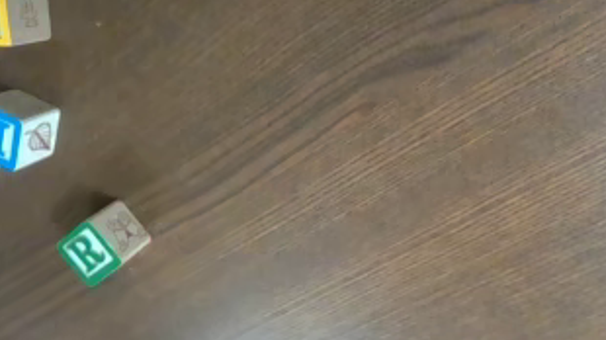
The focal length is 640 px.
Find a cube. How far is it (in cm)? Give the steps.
Location: (108, 239)
Edge pixels: (72, 269), (135, 216)
Apparent span = √((135 − 72)² + (269 − 216)²) = 82 px
Physical span ≈ 4.3 cm
Depth = focal length × physical span ÷ apparent span = 640 × 4.3 ÷ 82 = 33.6 cm
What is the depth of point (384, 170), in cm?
32.0
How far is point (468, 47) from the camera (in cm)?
29.1
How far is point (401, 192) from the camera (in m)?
0.321
